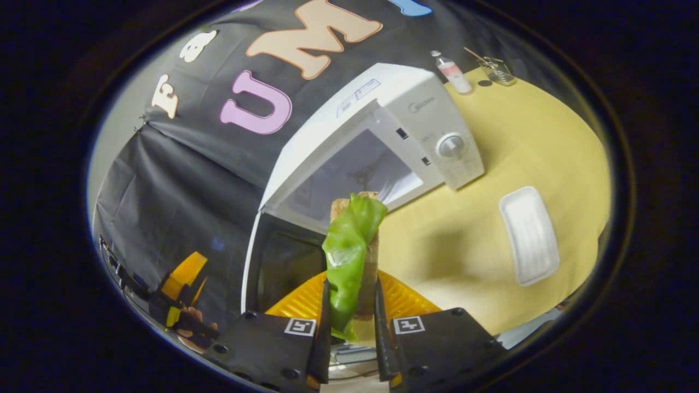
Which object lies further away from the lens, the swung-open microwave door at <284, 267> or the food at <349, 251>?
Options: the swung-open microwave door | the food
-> the swung-open microwave door
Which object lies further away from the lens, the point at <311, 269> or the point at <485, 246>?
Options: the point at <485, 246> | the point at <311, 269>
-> the point at <311, 269>
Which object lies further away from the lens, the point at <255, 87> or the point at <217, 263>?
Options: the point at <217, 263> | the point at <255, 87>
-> the point at <217, 263>
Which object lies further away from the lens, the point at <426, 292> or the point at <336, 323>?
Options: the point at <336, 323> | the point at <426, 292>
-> the point at <426, 292>
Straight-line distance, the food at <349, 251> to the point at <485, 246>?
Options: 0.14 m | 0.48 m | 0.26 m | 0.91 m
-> 0.26 m
